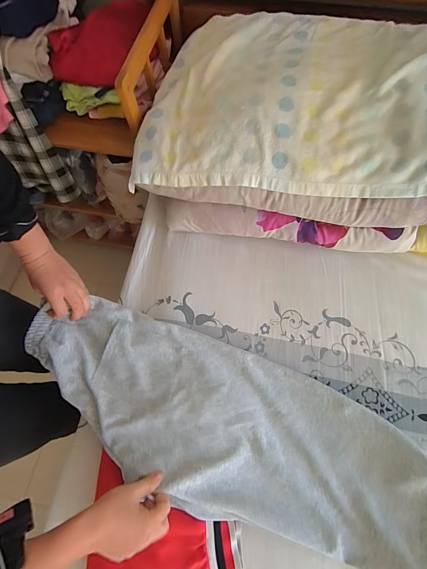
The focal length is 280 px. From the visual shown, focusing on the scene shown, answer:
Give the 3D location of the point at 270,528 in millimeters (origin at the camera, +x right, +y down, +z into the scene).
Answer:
(87, 364, 430)

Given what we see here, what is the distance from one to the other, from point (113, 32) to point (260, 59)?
31.0 cm

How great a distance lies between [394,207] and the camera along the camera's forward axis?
1.585 feet

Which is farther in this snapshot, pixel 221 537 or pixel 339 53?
pixel 339 53

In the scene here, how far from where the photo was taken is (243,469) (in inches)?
18.55

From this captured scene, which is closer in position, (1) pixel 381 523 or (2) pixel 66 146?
(1) pixel 381 523

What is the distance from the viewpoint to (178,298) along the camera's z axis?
1.958ft

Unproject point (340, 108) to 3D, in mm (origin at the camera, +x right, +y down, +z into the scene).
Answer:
(223, -306, 476)

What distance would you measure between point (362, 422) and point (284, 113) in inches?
22.21

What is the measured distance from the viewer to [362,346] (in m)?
0.562

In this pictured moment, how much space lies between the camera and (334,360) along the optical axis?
1.828ft

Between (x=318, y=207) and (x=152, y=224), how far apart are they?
0.363 meters

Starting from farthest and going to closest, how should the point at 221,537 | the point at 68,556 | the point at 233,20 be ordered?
the point at 233,20, the point at 221,537, the point at 68,556

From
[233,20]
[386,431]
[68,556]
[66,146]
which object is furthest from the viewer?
[66,146]

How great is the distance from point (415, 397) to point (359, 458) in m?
0.162

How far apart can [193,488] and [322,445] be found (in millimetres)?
237

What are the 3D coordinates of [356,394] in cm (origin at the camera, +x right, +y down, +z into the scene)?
(27.8, 21.0, 53.8)

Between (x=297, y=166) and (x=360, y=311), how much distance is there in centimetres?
32.3

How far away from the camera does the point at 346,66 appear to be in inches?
19.34

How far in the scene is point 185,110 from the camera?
20.99 inches

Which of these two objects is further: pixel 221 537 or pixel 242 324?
pixel 242 324

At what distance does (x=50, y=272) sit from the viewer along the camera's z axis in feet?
1.563

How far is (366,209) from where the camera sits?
0.501 m
